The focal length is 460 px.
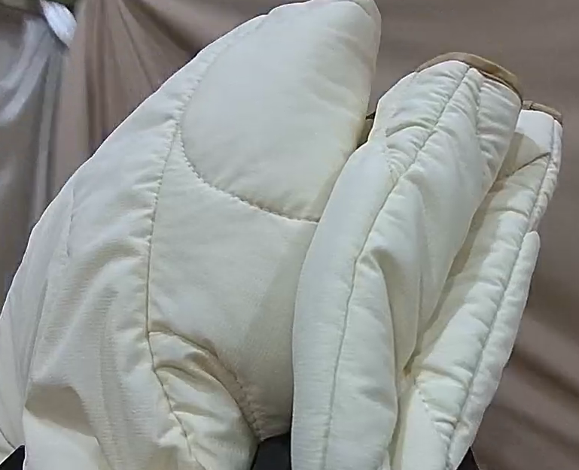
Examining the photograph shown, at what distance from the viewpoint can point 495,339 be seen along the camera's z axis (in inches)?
3.44

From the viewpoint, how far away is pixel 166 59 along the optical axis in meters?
0.716

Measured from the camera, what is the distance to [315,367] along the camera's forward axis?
78 mm

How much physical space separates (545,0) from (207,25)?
0.457 metres

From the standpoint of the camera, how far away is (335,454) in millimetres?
69

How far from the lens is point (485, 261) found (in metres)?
0.096

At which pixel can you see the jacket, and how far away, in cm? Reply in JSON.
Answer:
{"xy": [205, 265], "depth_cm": 10.8}

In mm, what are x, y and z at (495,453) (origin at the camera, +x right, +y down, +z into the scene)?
(257, 276, 502)

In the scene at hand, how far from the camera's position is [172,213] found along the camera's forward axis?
0.389ft

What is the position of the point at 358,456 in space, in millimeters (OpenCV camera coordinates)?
(11, 36, 69)

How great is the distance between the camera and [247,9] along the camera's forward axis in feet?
1.885

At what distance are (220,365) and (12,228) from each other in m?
0.779

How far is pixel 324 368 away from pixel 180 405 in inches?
1.58

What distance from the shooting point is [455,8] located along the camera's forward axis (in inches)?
15.68

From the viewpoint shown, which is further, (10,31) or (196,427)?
(10,31)

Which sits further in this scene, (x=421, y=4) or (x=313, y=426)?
(x=421, y=4)

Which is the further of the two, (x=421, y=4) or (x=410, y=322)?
(x=421, y=4)

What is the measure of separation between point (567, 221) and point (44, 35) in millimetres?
1019
